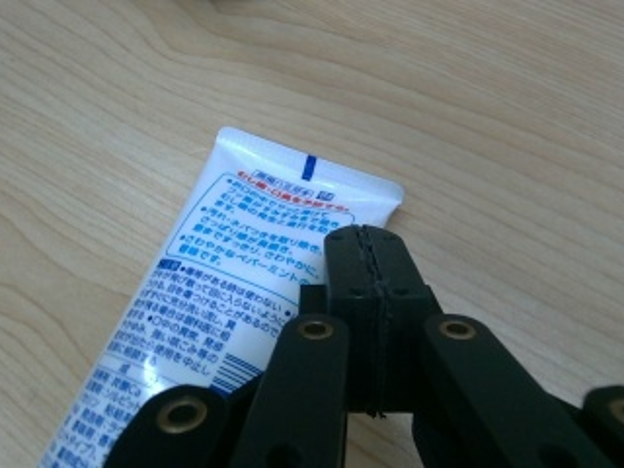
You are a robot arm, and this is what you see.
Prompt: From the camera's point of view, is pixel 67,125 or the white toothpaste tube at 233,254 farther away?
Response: pixel 67,125

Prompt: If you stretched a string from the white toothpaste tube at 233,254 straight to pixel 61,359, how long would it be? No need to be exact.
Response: 0.06 metres

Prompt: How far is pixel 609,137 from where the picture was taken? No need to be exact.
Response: 0.14 metres

